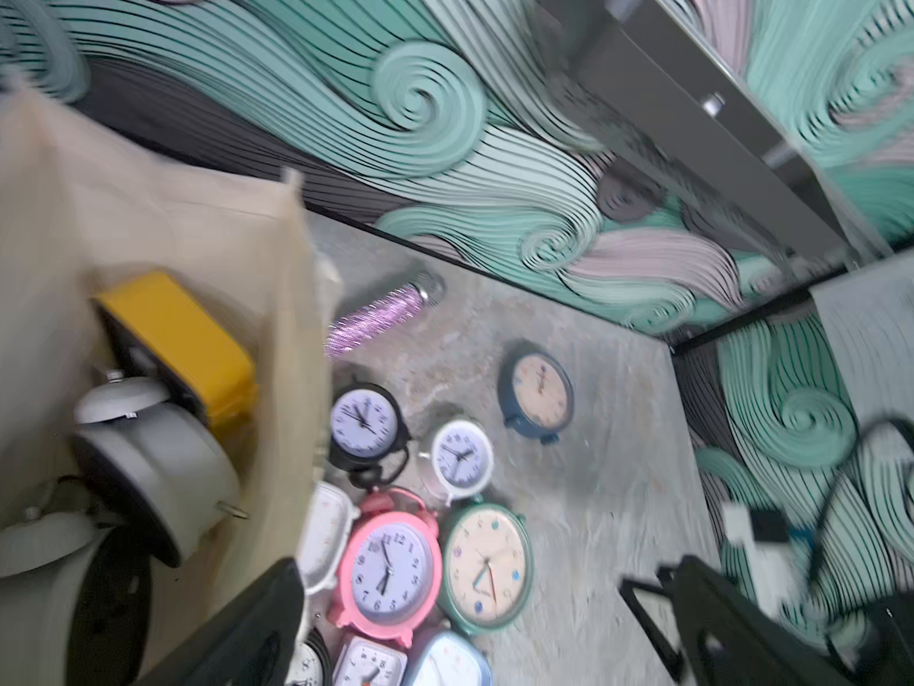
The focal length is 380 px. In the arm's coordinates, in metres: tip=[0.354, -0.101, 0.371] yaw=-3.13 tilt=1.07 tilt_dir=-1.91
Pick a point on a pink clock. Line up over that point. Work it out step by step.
Pink clock: pixel (390, 565)
Spot straight below the gripper: (287, 573)
Offset right in the picture ≈ 0.091 m
Offset up in the picture ≈ 0.006 m
Picture right, in the arm's axes = (cos(yaw), sin(yaw)) = (cos(-3.13), sin(-3.13)) = (-1.000, -0.012)
Picture up, in the arm's axes = (-sin(yaw), cos(yaw)) = (0.012, -1.000)
Move = offset right × picture right + offset up × picture up = 0.091 × (-1.000, -0.012) + 0.006 × (0.012, -1.000) = (-0.091, -0.007) m
New position = tip + move = (0.354, -0.101) + (-0.091, -0.007) = (0.263, -0.108) m
Distance to move = √((-0.091)² + (-0.007)²) = 0.091 m
Lined up before the move (within 0.02 m)? 0.091 ≥ 0.02, so no
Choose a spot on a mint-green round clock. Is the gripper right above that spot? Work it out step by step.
Mint-green round clock: pixel (485, 549)
Spot straight below the gripper: (287, 573)
Offset right in the picture ≈ 0.205 m
Offset up in the picture ≈ 0.022 m
Picture right, in the arm's axes = (cos(yaw), sin(yaw)) = (cos(-3.13), sin(-3.13)) = (-1.000, -0.012)
Picture up, in the arm's axes = (-sin(yaw), cos(yaw)) = (0.012, -1.000)
Move = offset right × picture right + offset up × picture up = 0.205 × (-1.000, -0.012) + 0.022 × (0.012, -1.000) = (-0.205, -0.024) m
New position = tip + move = (0.354, -0.101) + (-0.205, -0.024) = (0.149, -0.125) m
Distance to move = √((-0.205)² + (-0.024)²) = 0.206 m
Lined up (within 0.02 m)? 0.206 ≥ 0.02, so no
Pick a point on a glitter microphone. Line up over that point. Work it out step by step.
Glitter microphone: pixel (401, 303)
Spot straight below the gripper: (287, 573)
Offset right in the picture ≈ 0.067 m
Offset up in the picture ≈ 0.289 m
Picture right, in the arm's axes = (cos(yaw), sin(yaw)) = (cos(-3.13), sin(-3.13)) = (-1.000, -0.012)
Picture up, in the arm's axes = (-sin(yaw), cos(yaw)) = (0.012, -1.000)
Move = offset right × picture right + offset up × picture up = 0.067 × (-1.000, -0.012) + 0.289 × (0.012, -1.000) = (-0.064, -0.290) m
New position = tip + move = (0.354, -0.101) + (-0.064, -0.290) = (0.290, -0.391) m
Distance to move = √((-0.064)² + (-0.290)²) = 0.297 m
Lined up before the move (within 0.02 m)? 0.297 ≥ 0.02, so no
